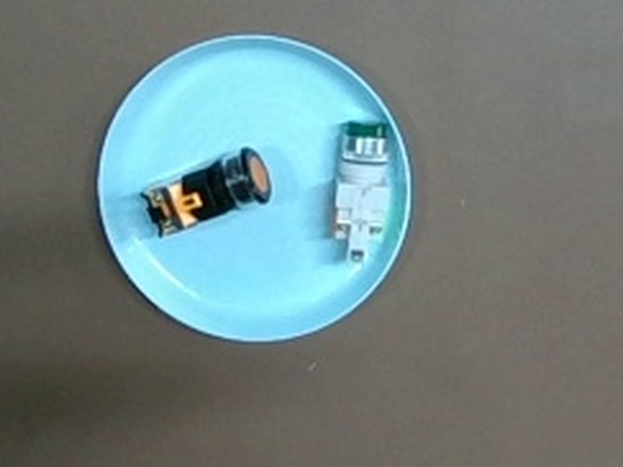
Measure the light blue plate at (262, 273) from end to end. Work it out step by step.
Actual size: about 18.6 cm
Endpoints: (98, 188), (408, 188)
Apparent size = 408 - 98 = 310 px
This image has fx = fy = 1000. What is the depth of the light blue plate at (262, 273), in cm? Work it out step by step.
Distance from the camera = focal length * actual size / apparent size = 1000 * 18.6 / 310 = 60.0 cm
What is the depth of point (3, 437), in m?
0.637
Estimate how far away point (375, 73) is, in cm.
59.1
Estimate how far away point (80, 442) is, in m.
0.638
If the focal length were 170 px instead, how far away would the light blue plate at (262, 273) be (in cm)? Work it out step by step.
Distance from the camera = focal length * actual size / apparent size = 170 * 18.6 / 310 = 10.2 cm
